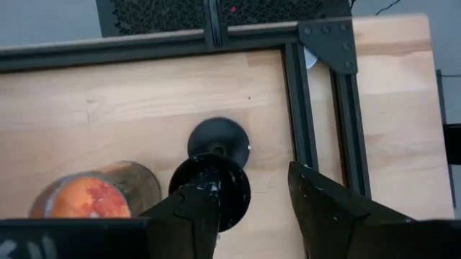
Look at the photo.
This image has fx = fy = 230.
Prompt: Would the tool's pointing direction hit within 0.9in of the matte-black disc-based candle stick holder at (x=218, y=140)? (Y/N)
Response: N

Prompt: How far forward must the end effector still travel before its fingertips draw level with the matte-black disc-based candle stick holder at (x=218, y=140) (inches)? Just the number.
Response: 5.5

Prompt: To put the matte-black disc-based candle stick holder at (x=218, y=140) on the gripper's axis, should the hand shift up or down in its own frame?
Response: down

